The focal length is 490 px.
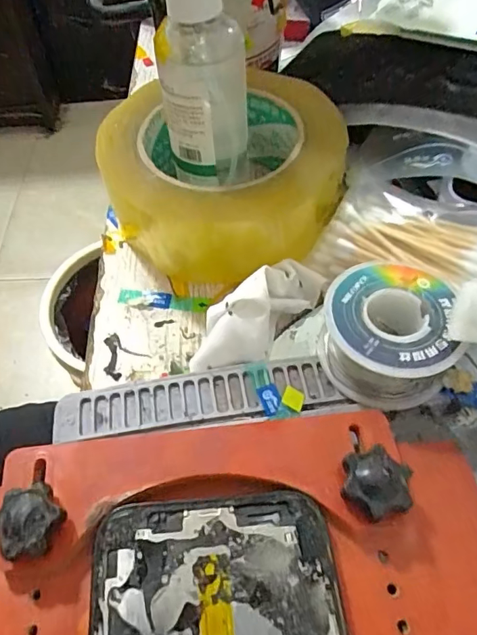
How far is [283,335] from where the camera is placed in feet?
0.774

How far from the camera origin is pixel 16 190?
1.338 meters

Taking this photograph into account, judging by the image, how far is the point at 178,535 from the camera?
0.169m

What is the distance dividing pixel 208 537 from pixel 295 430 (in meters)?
0.049

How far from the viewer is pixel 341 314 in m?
0.199

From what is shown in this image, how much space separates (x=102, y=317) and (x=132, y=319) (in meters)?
0.015

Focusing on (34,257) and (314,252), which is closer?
(314,252)

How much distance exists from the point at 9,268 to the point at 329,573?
119.2cm

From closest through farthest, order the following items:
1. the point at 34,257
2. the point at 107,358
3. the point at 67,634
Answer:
1. the point at 67,634
2. the point at 107,358
3. the point at 34,257

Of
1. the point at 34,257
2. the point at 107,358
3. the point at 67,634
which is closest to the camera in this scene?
the point at 67,634

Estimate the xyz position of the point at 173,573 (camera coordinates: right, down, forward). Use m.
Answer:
(-0.021, 0.082, 0.162)

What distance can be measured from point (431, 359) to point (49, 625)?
15.8 cm

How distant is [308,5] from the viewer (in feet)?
1.295

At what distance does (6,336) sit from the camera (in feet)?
3.596

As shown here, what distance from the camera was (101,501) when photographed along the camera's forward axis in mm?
172

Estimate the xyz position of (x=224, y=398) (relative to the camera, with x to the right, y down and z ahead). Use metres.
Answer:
(-0.006, 0.035, 0.214)

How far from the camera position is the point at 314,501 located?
17.6cm

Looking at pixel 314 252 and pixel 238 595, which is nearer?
pixel 238 595

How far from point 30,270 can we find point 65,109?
2.008 ft

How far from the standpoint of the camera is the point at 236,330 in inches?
8.64

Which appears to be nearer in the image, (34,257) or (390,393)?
(390,393)

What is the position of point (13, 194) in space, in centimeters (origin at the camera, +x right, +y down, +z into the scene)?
(-63.2, -34.4, 132.1)

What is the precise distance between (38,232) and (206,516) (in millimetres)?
1210
